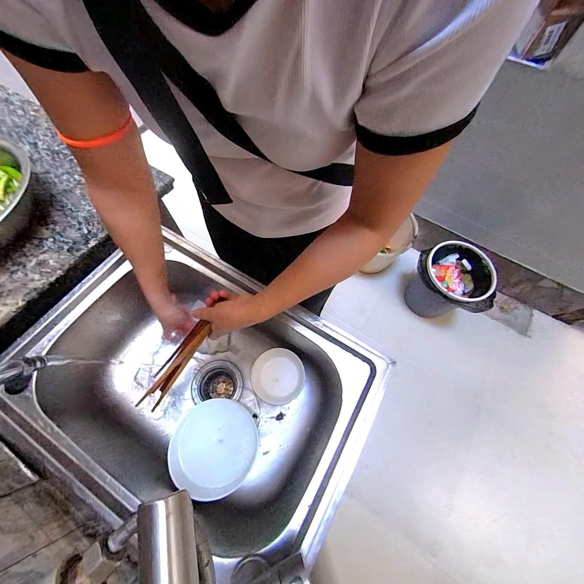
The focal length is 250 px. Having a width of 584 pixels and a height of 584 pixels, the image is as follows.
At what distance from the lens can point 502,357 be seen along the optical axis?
3.680ft

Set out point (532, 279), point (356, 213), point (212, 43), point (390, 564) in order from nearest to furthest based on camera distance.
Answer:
1. point (212, 43)
2. point (356, 213)
3. point (390, 564)
4. point (532, 279)

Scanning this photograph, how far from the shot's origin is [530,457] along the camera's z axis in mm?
962

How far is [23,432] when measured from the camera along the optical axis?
1.140 ft

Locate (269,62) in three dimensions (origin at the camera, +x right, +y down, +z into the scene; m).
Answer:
(-0.014, -0.142, 0.155)

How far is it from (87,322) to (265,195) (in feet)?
1.314

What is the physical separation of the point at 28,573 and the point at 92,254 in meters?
0.417

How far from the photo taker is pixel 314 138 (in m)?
0.216

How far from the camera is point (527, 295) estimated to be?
1106 millimetres

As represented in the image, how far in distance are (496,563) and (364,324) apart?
0.890 m

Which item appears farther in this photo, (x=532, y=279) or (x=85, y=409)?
(x=532, y=279)

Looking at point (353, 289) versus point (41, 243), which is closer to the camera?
point (41, 243)

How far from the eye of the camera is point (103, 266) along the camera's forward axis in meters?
0.456

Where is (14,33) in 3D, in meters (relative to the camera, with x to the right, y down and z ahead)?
(-0.197, -0.184, 0.179)

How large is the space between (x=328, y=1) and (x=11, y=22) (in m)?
0.219

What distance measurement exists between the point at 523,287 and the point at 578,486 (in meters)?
0.744

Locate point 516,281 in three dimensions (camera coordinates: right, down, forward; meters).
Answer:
(1.011, -0.047, 1.130)

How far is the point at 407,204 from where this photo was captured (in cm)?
26.2

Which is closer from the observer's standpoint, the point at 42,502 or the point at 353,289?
the point at 42,502

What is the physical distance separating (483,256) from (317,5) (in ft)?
3.503

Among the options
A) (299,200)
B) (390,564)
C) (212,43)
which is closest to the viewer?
(212,43)

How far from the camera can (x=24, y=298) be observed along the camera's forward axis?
16.48 inches

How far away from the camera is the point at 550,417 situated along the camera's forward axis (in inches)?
39.60
